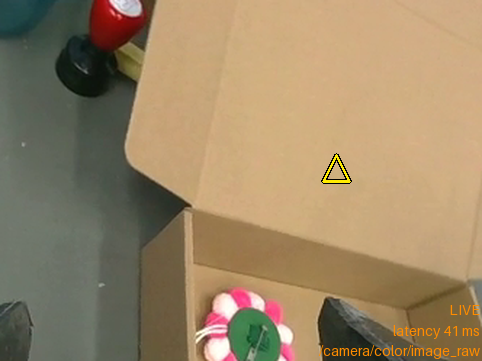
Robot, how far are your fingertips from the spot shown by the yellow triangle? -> Approx. 26.6cm
